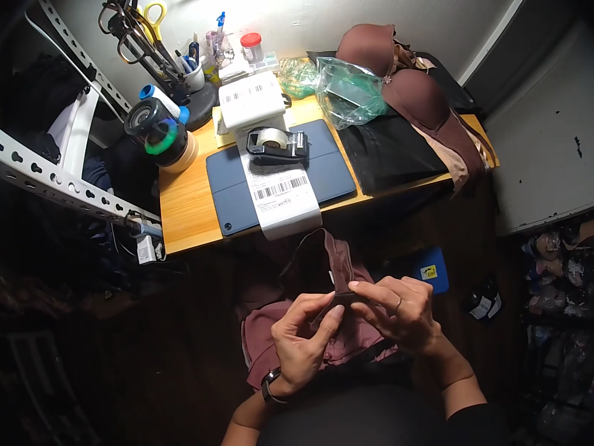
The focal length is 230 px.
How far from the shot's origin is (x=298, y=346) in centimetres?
21.6

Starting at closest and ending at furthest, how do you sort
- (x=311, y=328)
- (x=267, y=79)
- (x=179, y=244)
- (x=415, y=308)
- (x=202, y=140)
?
(x=415, y=308), (x=311, y=328), (x=267, y=79), (x=179, y=244), (x=202, y=140)

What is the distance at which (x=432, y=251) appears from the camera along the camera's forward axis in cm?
60.5

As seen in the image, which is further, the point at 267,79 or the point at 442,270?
the point at 442,270

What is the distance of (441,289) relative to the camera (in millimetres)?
553

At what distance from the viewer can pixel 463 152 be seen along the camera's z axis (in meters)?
0.378

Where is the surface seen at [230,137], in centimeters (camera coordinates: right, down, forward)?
(-13.2, -16.8, 41.3)

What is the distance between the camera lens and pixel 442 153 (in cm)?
38.7

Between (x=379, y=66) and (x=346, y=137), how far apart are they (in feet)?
0.593

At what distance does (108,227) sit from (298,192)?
0.498 meters

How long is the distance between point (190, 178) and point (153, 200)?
0.593 feet

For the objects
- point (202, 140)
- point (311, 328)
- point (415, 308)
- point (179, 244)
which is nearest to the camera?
point (415, 308)

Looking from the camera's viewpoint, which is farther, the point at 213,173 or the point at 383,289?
the point at 213,173

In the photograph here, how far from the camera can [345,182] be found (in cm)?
38.0

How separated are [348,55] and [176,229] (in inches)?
19.62

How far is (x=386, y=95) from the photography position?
398 mm

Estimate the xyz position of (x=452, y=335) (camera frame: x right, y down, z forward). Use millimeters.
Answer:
(873, 628, 944)

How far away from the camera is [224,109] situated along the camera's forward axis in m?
0.329

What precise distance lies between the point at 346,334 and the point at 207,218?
0.358 meters

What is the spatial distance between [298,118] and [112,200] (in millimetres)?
379

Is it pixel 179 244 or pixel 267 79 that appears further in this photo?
pixel 179 244

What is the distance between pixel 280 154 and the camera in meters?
0.359

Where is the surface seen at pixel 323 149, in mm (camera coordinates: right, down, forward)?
(47, -130, 390)
